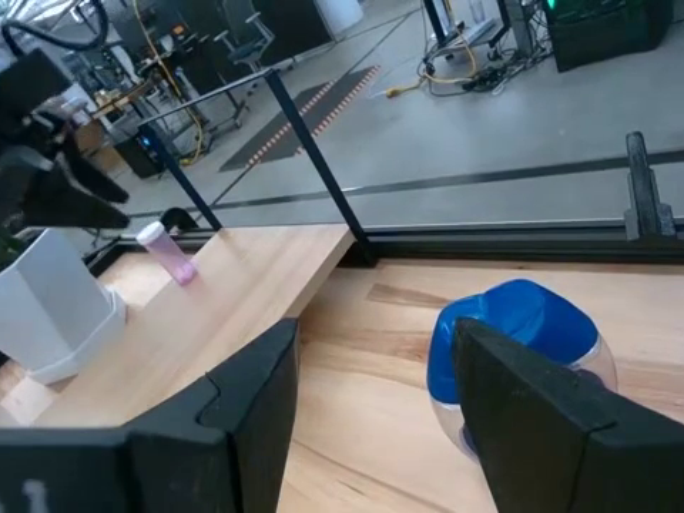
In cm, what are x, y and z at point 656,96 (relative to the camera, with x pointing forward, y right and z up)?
(188.7, 127.5, 65.2)

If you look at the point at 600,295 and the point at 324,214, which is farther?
the point at 324,214

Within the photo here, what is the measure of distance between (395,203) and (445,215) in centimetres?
33.1

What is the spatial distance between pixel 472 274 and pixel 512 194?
1.61 meters

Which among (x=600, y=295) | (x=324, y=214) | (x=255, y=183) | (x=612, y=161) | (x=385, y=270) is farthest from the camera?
(x=255, y=183)

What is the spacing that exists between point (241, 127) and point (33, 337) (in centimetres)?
432.5

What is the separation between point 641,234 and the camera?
26.1 centimetres

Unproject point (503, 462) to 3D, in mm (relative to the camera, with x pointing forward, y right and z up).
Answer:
(81, 28, -36)

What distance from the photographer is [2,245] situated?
475mm

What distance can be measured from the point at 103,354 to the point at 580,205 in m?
1.60

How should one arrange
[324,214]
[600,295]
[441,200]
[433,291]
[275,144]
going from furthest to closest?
[275,144] → [324,214] → [441,200] → [433,291] → [600,295]

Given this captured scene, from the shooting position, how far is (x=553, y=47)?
236.8 centimetres

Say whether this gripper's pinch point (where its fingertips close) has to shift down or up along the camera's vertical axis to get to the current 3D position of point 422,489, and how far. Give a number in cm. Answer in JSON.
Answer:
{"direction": "down", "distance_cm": 9.8}

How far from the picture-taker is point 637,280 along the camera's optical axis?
0.875 feet

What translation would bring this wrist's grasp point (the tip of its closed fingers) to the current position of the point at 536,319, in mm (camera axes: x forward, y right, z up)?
(55, 60, -3)

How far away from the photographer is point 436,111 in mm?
2786

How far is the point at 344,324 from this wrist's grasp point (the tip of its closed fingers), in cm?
25.6

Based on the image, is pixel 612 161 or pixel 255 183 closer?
pixel 612 161

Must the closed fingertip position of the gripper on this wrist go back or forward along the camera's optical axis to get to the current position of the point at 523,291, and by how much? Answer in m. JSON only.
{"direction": "forward", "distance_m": 0.067}

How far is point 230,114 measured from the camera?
4.83 meters

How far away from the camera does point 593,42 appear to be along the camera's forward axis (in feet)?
7.36

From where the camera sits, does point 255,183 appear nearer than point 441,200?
No

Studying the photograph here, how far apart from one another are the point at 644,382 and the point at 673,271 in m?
0.08

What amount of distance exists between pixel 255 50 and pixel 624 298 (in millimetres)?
4559

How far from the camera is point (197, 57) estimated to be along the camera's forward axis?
13.427 feet

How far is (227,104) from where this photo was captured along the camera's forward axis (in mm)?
4797

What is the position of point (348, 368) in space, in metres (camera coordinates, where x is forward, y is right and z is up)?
(0.323, 0.004, -0.078)
